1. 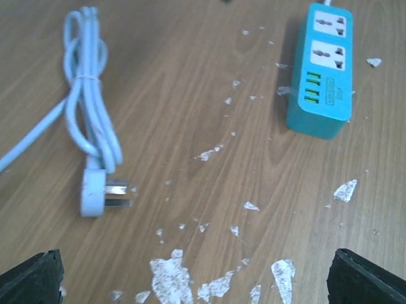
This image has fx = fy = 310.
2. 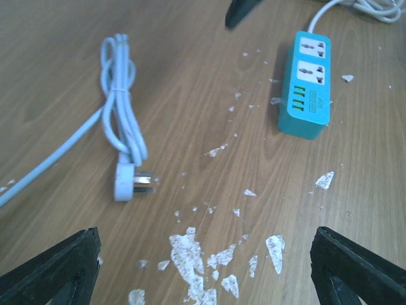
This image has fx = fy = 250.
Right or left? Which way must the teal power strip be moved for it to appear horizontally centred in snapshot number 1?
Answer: left
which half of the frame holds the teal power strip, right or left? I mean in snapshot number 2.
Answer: right
